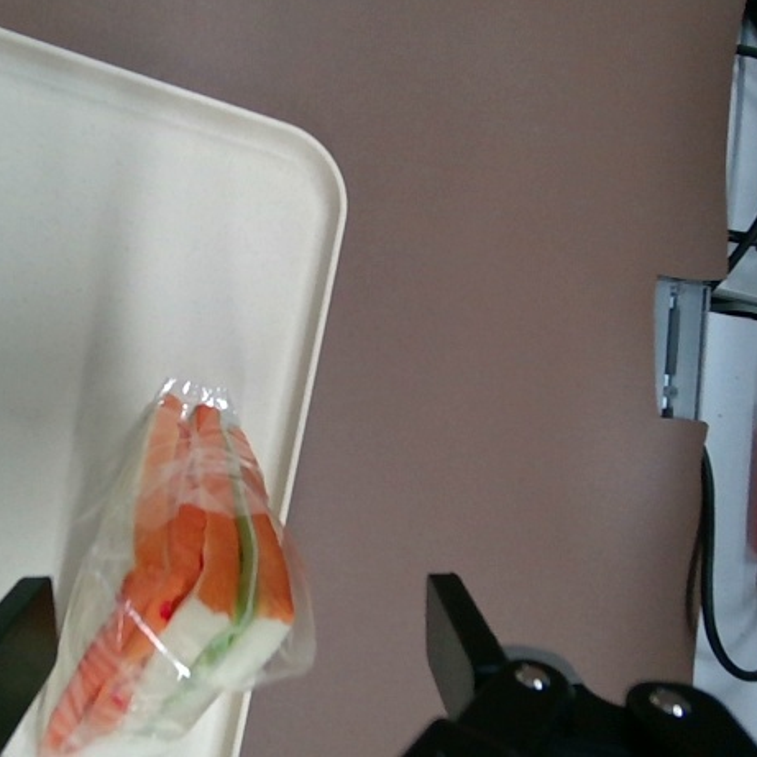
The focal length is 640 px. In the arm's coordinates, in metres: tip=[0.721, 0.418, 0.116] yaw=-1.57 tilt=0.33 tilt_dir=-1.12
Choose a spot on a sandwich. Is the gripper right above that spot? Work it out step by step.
Sandwich: pixel (197, 585)
Where the gripper would land: (228, 555)
Offset right in the picture ≈ -0.009 m
Offset up in the picture ≈ -0.006 m
Picture right, in the arm's axes = (cos(yaw), sin(yaw)) = (cos(-1.57), sin(-1.57)) = (0.001, -1.000)
Picture up, in the arm's axes = (-sin(yaw), cos(yaw)) = (1.000, 0.001)
Move = offset right × picture right + offset up × picture up = -0.009 × (0.001, -1.000) + (-0.006) × (1.000, 0.001) = (-0.006, 0.009) m
New position = tip + move = (0.721, 0.418) + (-0.006, 0.009) = (0.715, 0.427) m
Distance to move = √((-0.006)² + 0.009²) = 0.011 m
Lined up (within 0.02 m)? 0.011 < 0.02, so yes
